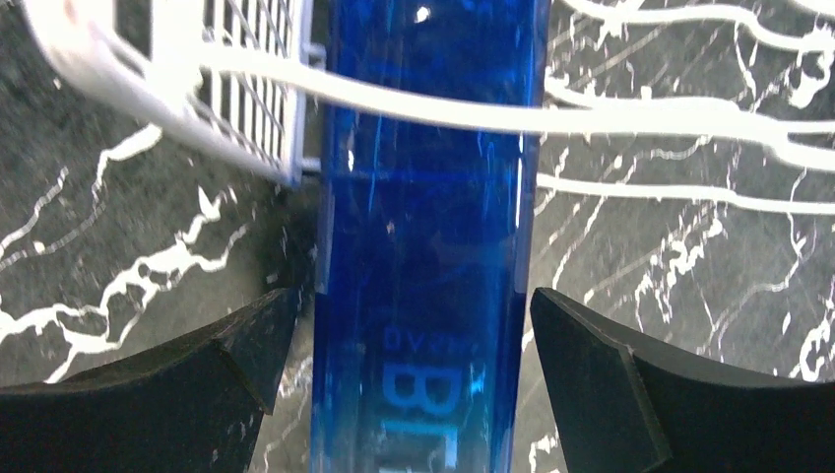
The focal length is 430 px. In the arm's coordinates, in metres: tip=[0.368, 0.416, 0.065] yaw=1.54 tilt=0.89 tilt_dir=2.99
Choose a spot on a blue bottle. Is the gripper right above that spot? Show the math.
Blue bottle: pixel (427, 209)
Spot straight below the gripper: (412, 295)
Gap right in the image ≈ 0.000 m
Gap up in the image ≈ 0.028 m
Image right, in the arm's axes = (cos(yaw), sin(yaw)) = (cos(1.54), sin(1.54)) = (0.031, 1.000)
Image up, in the arm's axes = (-sin(yaw), cos(yaw)) = (-1.000, 0.031)
Move = gap right × image right + gap up × image up = 0.000 × (0.031, 1.000) + 0.028 × (-1.000, 0.031) = (-0.028, 0.001) m
New position = tip + move = (0.368, 0.416) + (-0.028, 0.001) = (0.340, 0.417) m
Length of the move = √((-0.028)² + 0.001²) = 0.028 m
Lined up (within 0.02 m)? 0.028 ≥ 0.02, so no
